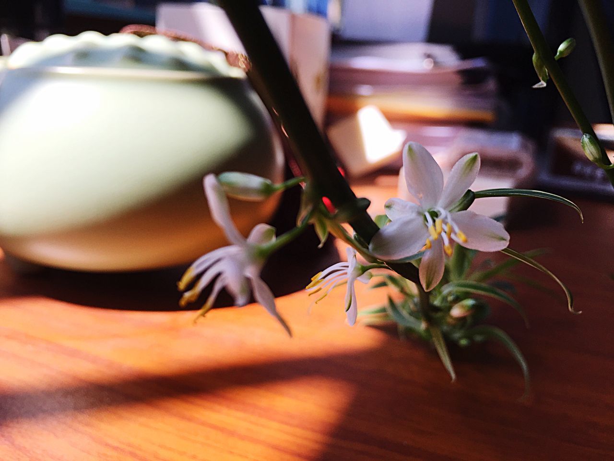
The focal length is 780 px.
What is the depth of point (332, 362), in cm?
16.9
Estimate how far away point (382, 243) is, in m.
0.10
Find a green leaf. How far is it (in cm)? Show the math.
Location: (528, 193)
Opposite edges: (475, 192), (578, 207)
Size in the image = √((578 - 475)² + (207 - 192)²) = 104 px
True size ≈ 1.5 cm
Depth = focal length × true size / size in the image = 780 × 1.5 / 104 = 11.2 cm
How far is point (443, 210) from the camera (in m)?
0.11
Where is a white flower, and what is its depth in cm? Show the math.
Location: (231, 260)
Opposite edges: (213, 175), (240, 306)
Size in the image = √((240 - 213)² + (306 - 175)²) = 134 px
True size ≈ 1.8 cm
Depth = focal length × true size / size in the image = 780 × 1.8 / 134 = 10.5 cm
